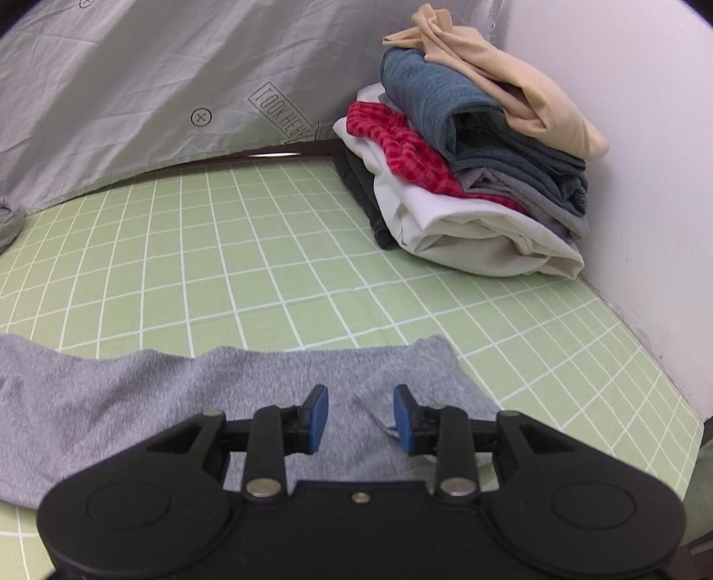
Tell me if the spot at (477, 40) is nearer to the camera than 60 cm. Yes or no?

yes

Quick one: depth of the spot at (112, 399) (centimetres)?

15.7

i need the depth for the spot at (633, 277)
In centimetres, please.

33.5

